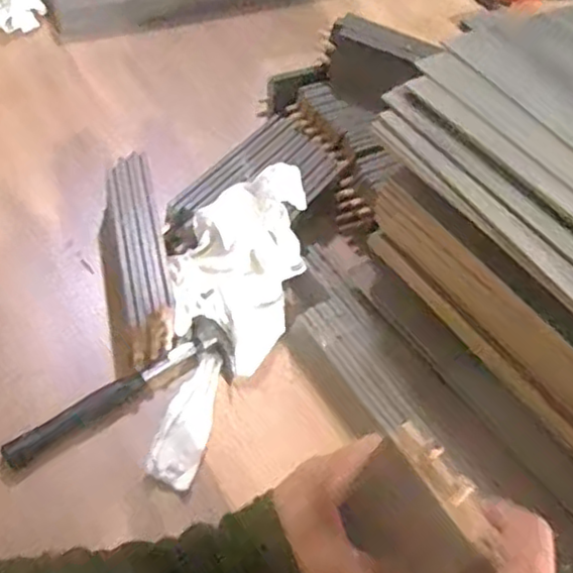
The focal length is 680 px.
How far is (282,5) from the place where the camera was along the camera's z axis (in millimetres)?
1031

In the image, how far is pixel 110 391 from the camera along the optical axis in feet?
2.001

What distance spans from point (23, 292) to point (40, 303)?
2.7 centimetres

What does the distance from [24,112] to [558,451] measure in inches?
28.24

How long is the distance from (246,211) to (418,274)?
0.191m

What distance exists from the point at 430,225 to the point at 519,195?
0.273ft

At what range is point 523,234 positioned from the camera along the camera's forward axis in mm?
676

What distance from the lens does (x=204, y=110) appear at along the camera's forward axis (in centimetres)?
91.2

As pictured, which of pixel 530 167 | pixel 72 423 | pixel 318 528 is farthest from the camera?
pixel 530 167

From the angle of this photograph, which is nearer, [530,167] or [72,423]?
[72,423]

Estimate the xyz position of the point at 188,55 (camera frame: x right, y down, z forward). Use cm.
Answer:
(-14.2, -33.5, 94.6)

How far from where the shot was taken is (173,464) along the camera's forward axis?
589mm

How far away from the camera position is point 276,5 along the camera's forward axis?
102.7 centimetres

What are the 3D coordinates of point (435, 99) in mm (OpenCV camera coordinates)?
(131, -169, 620)

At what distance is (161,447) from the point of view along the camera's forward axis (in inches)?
23.27

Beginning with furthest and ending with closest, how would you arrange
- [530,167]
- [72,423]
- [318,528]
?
[530,167] > [72,423] > [318,528]

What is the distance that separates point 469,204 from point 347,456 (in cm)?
34.0

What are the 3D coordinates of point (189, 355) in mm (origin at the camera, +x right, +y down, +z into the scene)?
(-95, 65, 654)

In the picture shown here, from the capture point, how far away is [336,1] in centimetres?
106.6

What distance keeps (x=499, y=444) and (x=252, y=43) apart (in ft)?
2.023

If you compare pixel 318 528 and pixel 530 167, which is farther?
pixel 530 167

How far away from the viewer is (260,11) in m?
1.008
